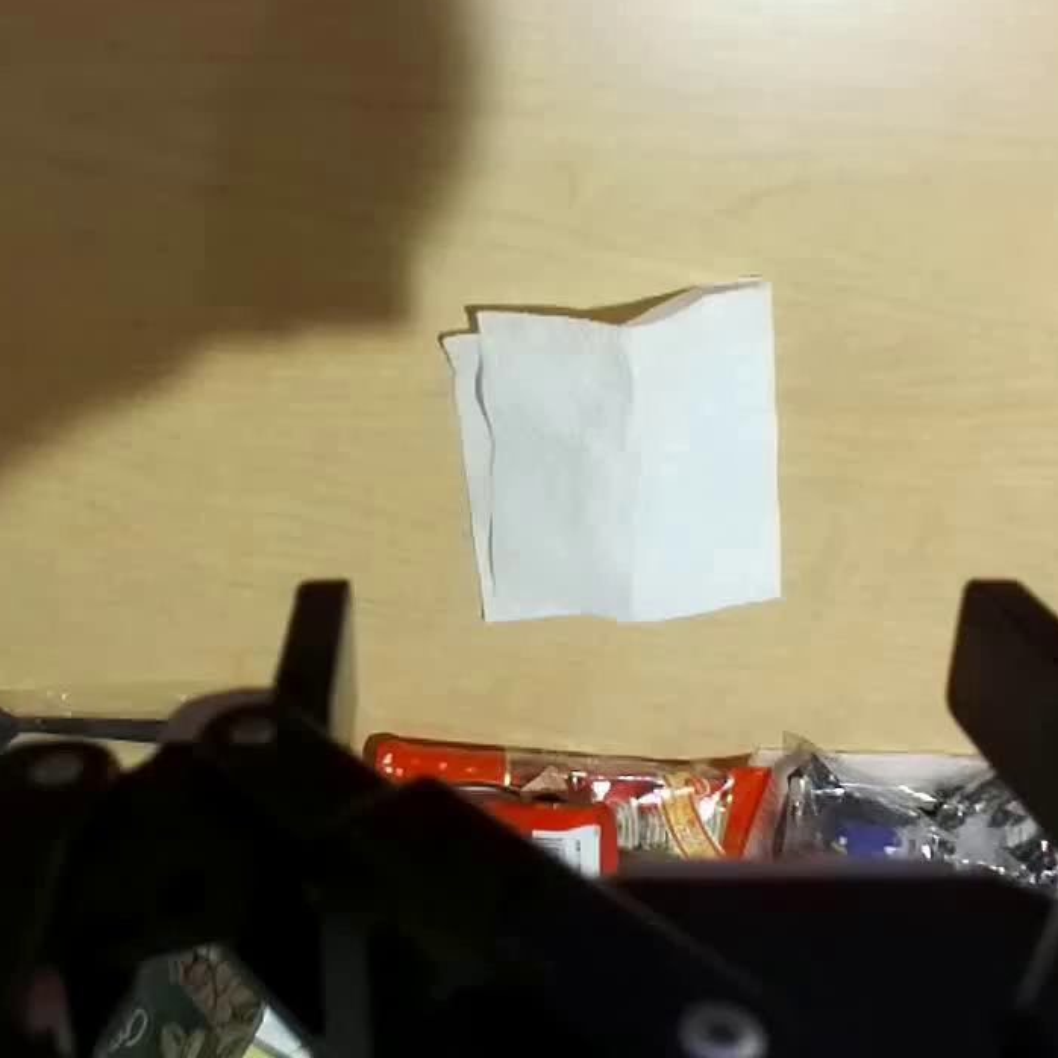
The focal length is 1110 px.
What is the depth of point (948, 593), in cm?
51.9
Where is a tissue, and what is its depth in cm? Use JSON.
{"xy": [628, 460], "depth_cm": 48.3}
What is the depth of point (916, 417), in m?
0.478
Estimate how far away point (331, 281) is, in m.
0.447
